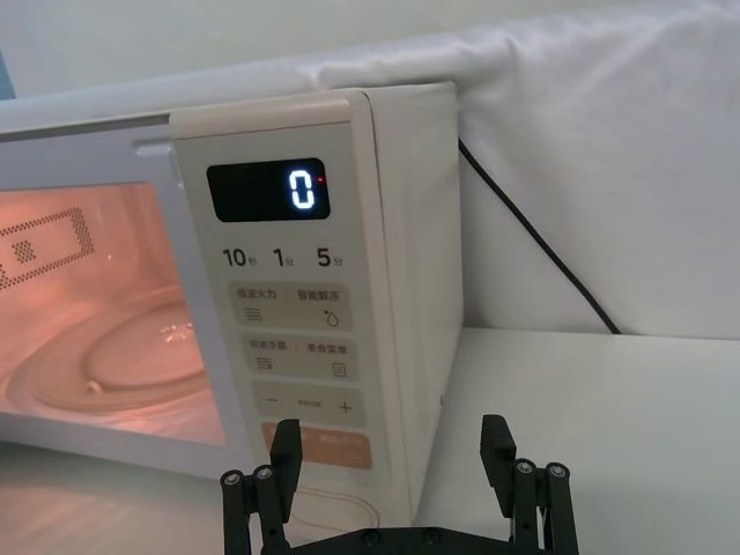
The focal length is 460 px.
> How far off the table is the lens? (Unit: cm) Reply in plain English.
The camera is at 25 centimeters.
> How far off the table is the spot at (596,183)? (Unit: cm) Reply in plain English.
Its height is 16 centimeters.
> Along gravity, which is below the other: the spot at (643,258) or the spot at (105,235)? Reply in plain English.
It's the spot at (643,258).
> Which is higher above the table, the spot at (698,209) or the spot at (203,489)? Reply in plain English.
It's the spot at (698,209).
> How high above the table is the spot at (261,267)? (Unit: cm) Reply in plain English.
Its height is 18 centimeters.
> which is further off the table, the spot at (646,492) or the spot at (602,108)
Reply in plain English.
It's the spot at (602,108).
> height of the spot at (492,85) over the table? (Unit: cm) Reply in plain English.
Its height is 25 centimeters.
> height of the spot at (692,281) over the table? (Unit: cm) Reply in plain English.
It's 6 centimeters up.
